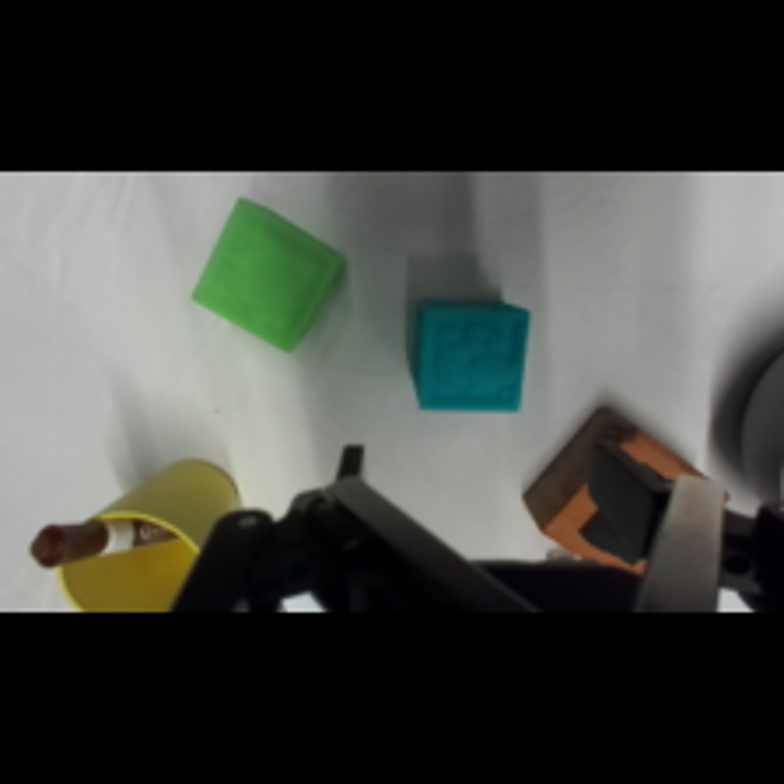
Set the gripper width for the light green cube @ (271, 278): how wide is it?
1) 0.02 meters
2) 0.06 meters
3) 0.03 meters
2
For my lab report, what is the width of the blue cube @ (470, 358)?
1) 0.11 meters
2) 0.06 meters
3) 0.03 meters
2
